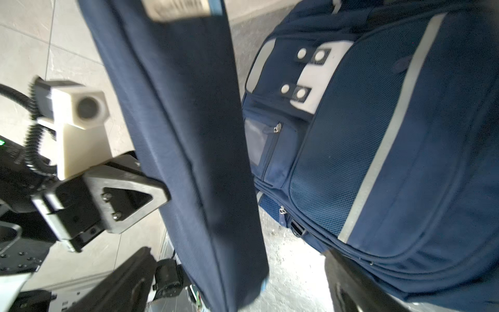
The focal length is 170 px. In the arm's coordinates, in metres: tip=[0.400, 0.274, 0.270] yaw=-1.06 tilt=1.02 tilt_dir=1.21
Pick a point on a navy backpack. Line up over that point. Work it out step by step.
Navy backpack: at (371, 100)
Spot straight below the gripper: (343, 229)
Offset right in the image ≈ 0.047 m
Offset up in the image ≈ 0.132 m
Image right, in the arm's axes = (cos(yaw), sin(yaw)) = (cos(-1.06), sin(-1.06)) = (0.489, -0.872)
Image up, in the arm's axes = (-sin(yaw), cos(yaw)) = (0.872, 0.489)
Move = offset right × image right + offset up × image up = 0.047 × (0.489, -0.872) + 0.132 × (0.872, 0.489) = (0.138, 0.024) m
New position = tip + move = (0.400, 0.274) + (0.138, 0.024) = (0.538, 0.298) m
Distance to move = √(0.138² + 0.024²) = 0.140 m
Lined up before moving (within 0.02 m)? 0.140 ≥ 0.02, so no
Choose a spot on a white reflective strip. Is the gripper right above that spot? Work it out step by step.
White reflective strip: at (435, 22)
Spot straight below the gripper: (343, 229)
Offset right in the image ≈ 0.106 m
Offset up in the image ≈ 0.189 m
Image right, in the arm's axes = (cos(yaw), sin(yaw)) = (cos(-1.06), sin(-1.06)) = (0.489, -0.872)
Image up, in the arm's axes = (-sin(yaw), cos(yaw)) = (0.872, 0.489)
Move = offset right × image right + offset up × image up = 0.106 × (0.489, -0.872) + 0.189 × (0.872, 0.489) = (0.217, 0.000) m
New position = tip + move = (0.400, 0.274) + (0.217, 0.000) = (0.617, 0.274) m
Distance to move = √(0.217² + 0.000²) = 0.217 m
Lined up (within 0.02 m)? 0.217 ≥ 0.02, so no
